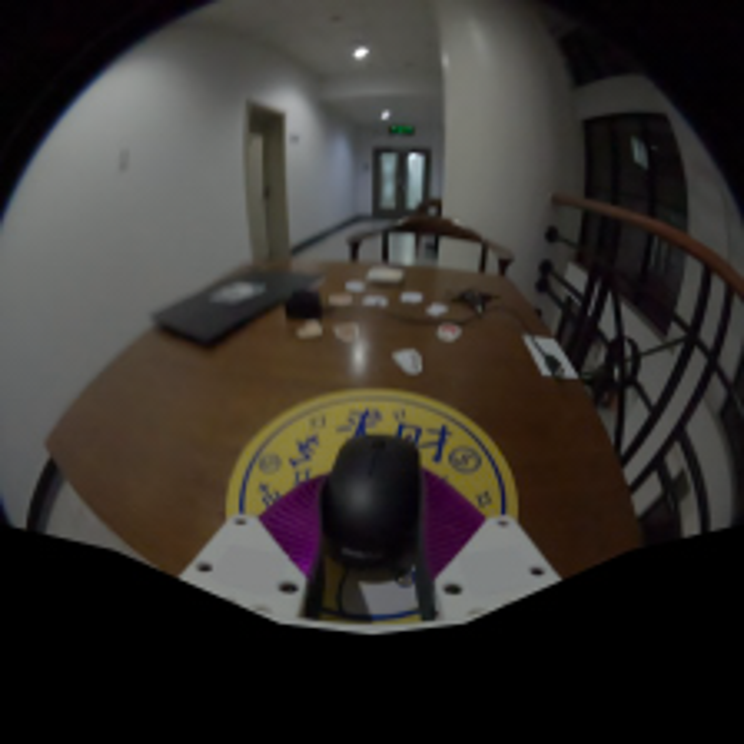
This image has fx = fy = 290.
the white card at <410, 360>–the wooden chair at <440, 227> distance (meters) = 1.119
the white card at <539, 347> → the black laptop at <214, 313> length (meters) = 0.512
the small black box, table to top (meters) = 0.032
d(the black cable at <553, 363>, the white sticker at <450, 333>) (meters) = 0.150
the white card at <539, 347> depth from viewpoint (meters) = 0.366
